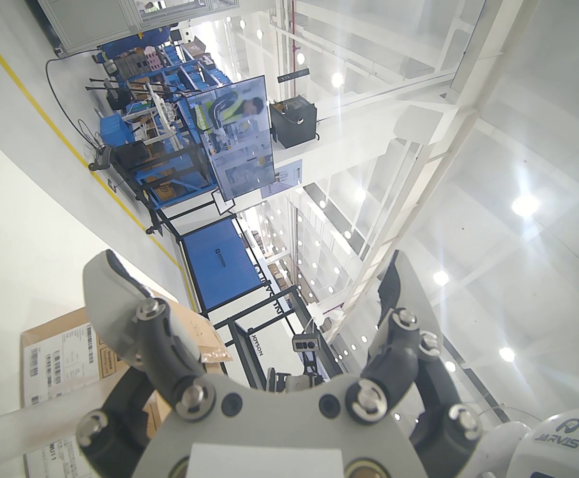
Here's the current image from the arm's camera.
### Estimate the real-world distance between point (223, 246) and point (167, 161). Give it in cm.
It's about 160.9 cm.

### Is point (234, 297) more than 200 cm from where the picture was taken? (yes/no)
Yes.

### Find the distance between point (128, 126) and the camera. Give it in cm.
About 294.6 cm.

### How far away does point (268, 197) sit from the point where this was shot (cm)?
Estimated at 422.4 cm.

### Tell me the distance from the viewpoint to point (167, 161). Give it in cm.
Close to 261.3 cm.

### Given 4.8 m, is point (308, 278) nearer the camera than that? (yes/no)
No.

